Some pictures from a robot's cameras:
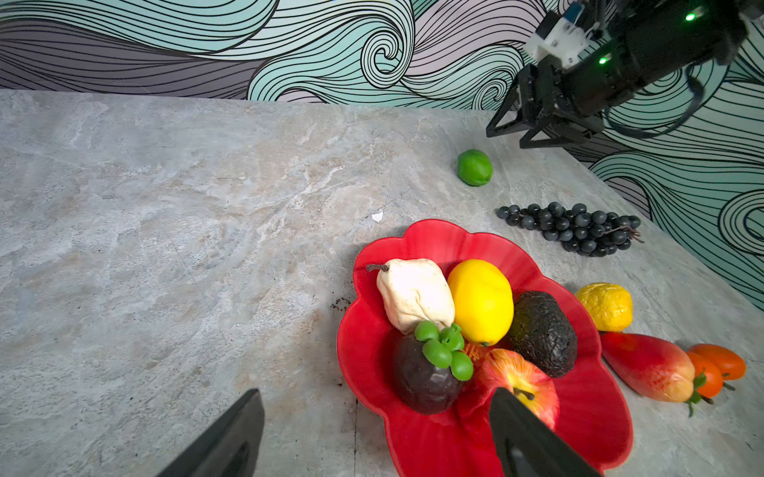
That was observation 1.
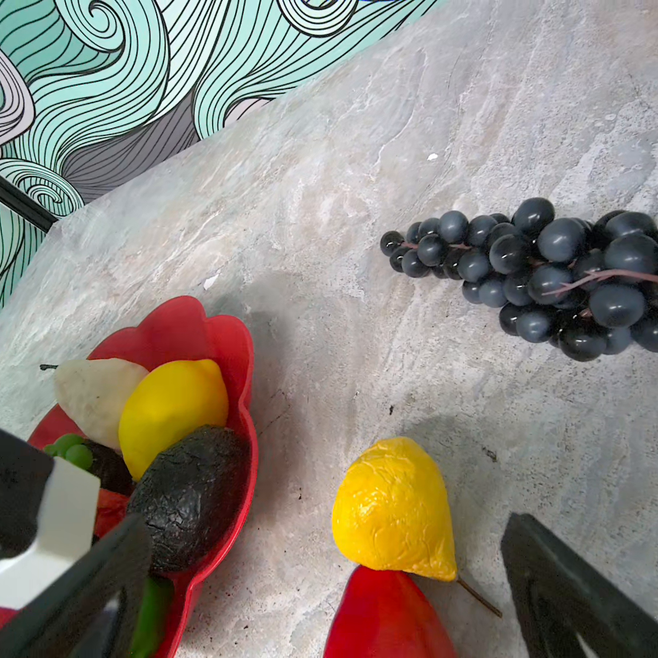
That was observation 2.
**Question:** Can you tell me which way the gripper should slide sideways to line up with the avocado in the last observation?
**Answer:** Left

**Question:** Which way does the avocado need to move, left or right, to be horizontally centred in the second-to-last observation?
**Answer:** Left

